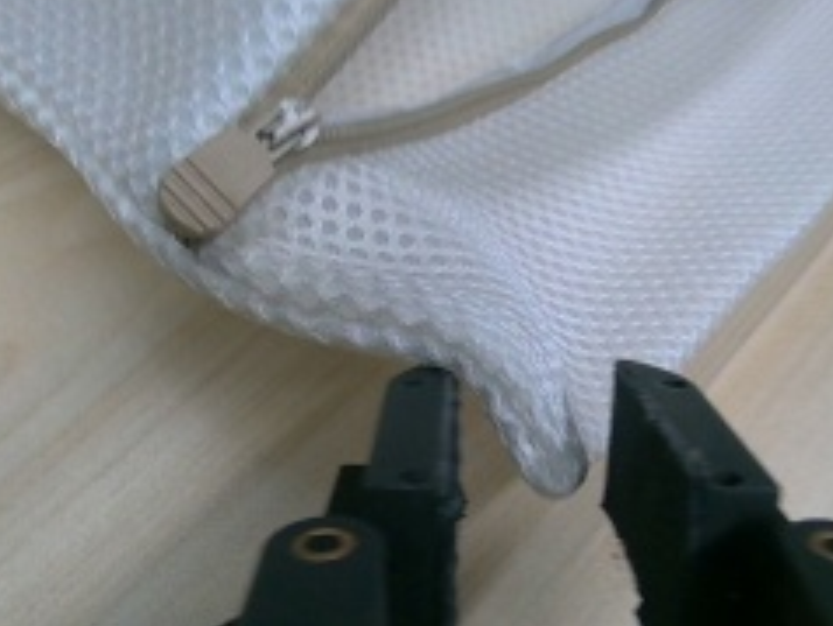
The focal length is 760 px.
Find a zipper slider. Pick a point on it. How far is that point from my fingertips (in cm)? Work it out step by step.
Where the fingertips would meet: pixel (534, 428), depth ≈ 11.4 cm
Zipper slider: pixel (218, 176), depth ≈ 12.2 cm
Ahead = object depth - fingertip depth = 12.2 - 11.4 = 0.8 cm
Right of the fingertips ≈ -5.0 cm
Down from the fingertips ≈ -4.0 cm
Distance = sqrt(ahead^2 + right^2 + down^2) = sqrt(0.8^2 + (-5.0)^2 + (-4.0)^2) = 6.5 cm
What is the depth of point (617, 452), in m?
0.099
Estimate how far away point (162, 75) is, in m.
0.135
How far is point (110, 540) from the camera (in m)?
0.123
